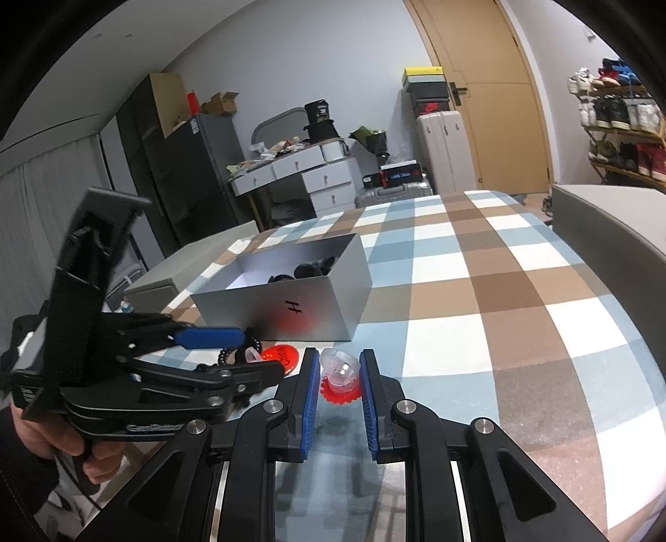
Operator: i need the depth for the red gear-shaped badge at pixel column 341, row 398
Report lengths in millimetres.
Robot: 120 mm
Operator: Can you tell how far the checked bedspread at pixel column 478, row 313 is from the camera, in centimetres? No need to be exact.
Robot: 20 cm
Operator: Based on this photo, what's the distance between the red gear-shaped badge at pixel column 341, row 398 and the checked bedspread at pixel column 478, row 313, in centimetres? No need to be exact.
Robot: 14 cm
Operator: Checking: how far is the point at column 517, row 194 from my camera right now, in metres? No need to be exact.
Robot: 1.75 m
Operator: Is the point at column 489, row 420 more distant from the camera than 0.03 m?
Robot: Yes
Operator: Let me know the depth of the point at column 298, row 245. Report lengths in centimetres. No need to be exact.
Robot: 29 cm
